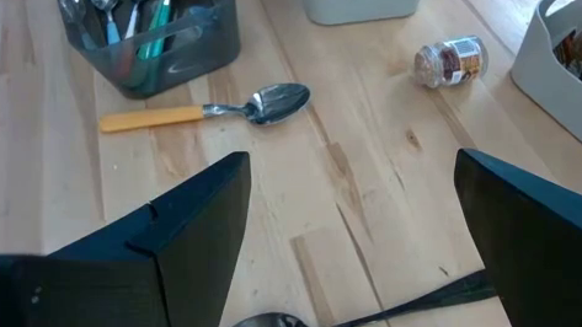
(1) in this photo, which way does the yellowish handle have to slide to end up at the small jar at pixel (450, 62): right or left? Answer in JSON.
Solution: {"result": "right"}
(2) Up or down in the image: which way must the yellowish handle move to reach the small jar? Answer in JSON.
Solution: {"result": "up"}
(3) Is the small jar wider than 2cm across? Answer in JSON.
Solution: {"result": true}
